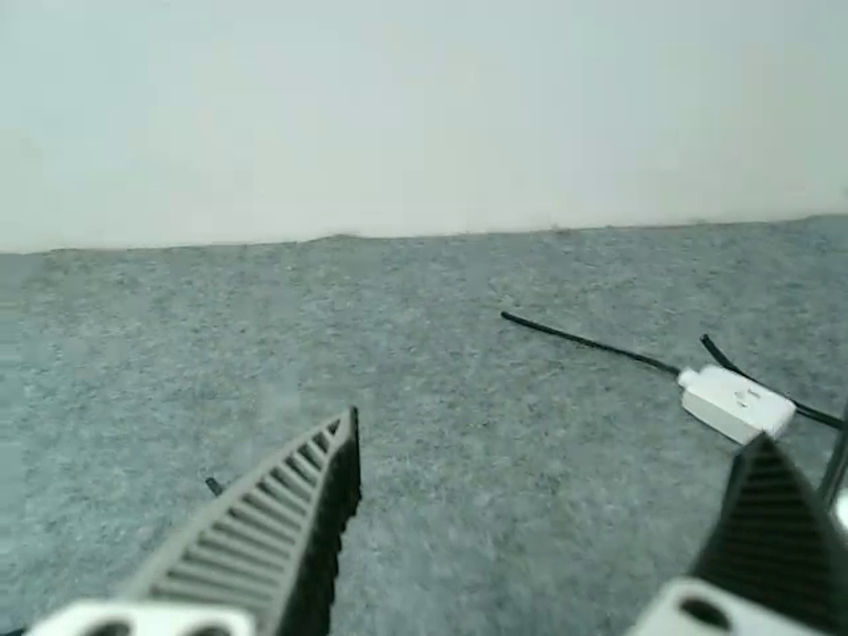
The white plug at <722, 398>: how wide? Give it in centimeters. -> 3.2
What's the depth of the white plug at <722, 398> in this frame? Give it in centimeters. -> 32.5
